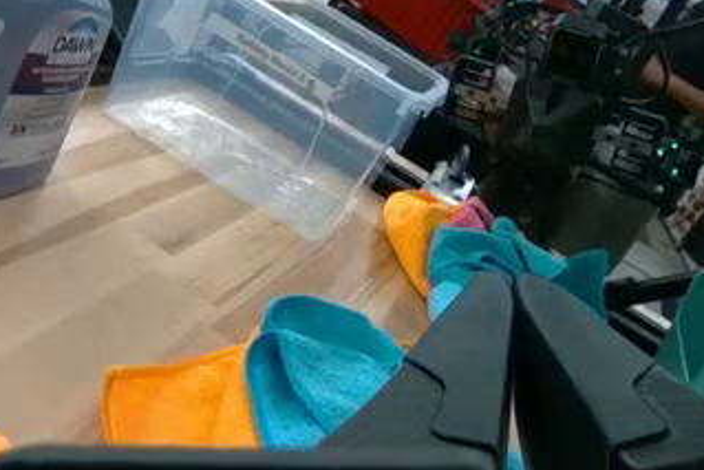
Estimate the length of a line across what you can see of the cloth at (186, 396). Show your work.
Real span ~ 7.0 cm
Edges: (104, 396), (248, 396)
Span in the image = 248 - 104 = 144 px
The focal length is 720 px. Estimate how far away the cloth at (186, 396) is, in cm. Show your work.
Distance = focal length * real span / span in the image = 720 * 7.0 / 144 = 35.0 cm
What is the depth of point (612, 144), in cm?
60.4
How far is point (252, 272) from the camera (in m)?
0.490
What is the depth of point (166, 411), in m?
0.334
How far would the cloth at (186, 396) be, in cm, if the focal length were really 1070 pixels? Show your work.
Distance = focal length * real span / span in the image = 1070 * 7.0 / 144 = 52.0 cm
